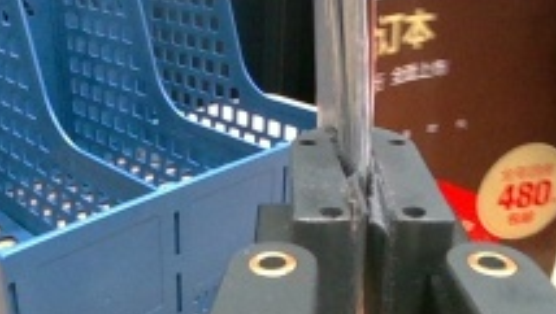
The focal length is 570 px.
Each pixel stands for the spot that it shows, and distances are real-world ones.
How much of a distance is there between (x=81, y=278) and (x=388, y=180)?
0.629 feet

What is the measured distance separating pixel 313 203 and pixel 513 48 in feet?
0.466

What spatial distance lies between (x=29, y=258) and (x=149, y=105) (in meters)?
0.202

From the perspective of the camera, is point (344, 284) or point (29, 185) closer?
point (344, 284)

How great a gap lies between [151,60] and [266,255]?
1.130 ft

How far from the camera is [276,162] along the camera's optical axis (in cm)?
32.5

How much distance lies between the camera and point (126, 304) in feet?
0.882

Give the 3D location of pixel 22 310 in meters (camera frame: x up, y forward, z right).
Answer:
(-0.061, 0.227, -0.102)

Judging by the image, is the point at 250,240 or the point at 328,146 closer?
the point at 328,146

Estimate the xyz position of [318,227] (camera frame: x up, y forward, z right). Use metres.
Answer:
(-0.010, 0.081, 0.006)

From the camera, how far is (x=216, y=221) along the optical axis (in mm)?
303

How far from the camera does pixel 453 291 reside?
0.067 metres

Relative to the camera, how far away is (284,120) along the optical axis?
0.434m

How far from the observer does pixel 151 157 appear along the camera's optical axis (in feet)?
1.395

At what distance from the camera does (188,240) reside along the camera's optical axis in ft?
0.948

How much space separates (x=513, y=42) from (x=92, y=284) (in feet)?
0.648

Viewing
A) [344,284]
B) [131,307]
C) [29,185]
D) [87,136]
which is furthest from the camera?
[87,136]

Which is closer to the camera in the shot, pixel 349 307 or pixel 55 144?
pixel 349 307

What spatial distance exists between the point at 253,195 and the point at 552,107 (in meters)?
0.164

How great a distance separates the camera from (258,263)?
0.072m

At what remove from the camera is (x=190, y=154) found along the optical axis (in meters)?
0.398

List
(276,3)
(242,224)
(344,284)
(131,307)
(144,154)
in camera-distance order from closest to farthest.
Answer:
1. (344,284)
2. (131,307)
3. (242,224)
4. (144,154)
5. (276,3)

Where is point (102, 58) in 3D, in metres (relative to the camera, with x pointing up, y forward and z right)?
(0.076, 0.433, -0.134)
